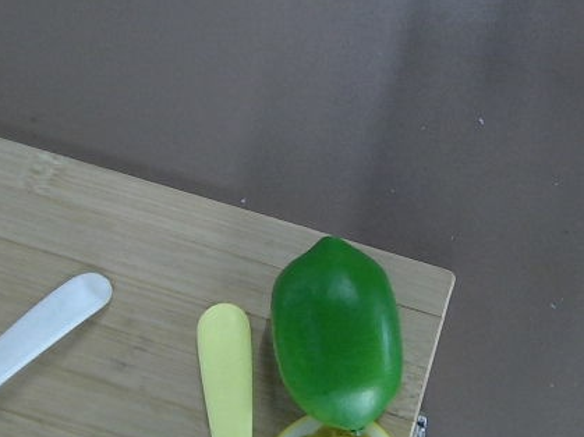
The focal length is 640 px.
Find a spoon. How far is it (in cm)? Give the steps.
Pixel: (223, 327)
Opposite edges: (209, 424), (250, 422)
Span in pixels = √((250 - 209)² + (424 - 422)²) = 41 px
Real span ≈ 1.7 cm
Distance = focal length · real span / span in pixels = 640 · 1.7 / 41 = 26.5 cm
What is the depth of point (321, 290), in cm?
23.4
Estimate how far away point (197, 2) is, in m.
0.311
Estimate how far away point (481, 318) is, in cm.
29.3
